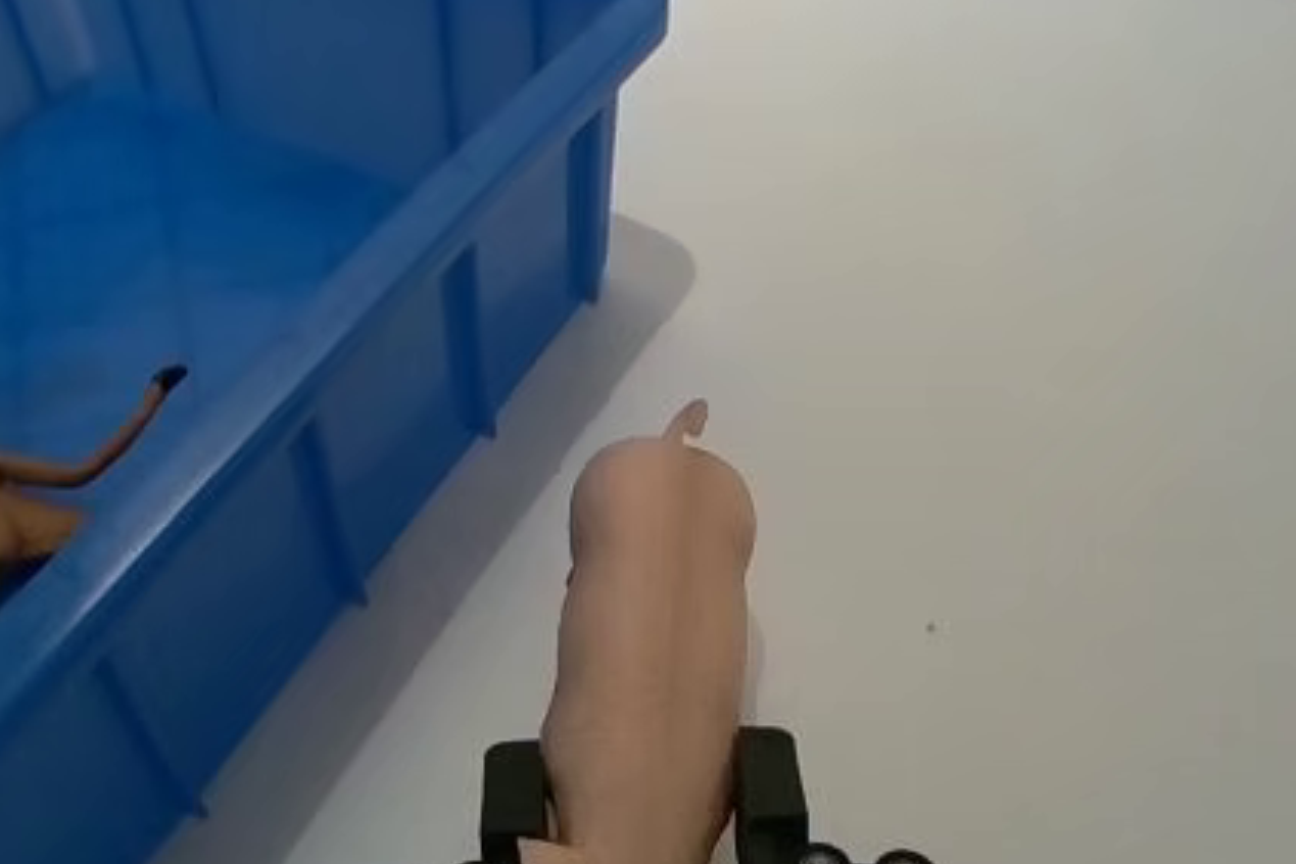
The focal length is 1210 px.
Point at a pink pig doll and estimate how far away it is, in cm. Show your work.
Pixel: (651, 626)
Opposite edges: (548, 713), (744, 714)
Size in the image = √((744 - 548)² + (714 - 713)²) = 196 px
True size ≈ 2.8 cm
Depth = focal length × true size / size in the image = 1210 × 2.8 / 196 = 17.3 cm
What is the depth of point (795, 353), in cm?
27.6
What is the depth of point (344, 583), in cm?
22.2
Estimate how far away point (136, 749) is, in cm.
17.7
